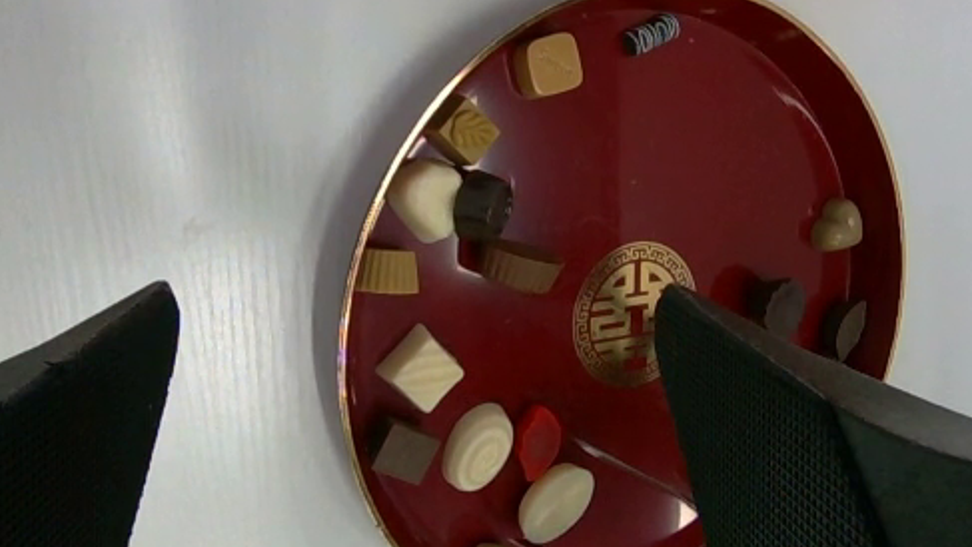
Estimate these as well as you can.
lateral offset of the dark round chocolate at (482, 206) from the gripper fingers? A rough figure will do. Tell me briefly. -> Should be 0.02 m right.
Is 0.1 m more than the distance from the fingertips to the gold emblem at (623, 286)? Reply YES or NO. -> NO
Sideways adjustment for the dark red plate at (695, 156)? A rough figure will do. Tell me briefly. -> Just about 0.13 m right.
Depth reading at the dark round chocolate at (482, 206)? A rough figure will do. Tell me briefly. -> Depth: 0.31 m.
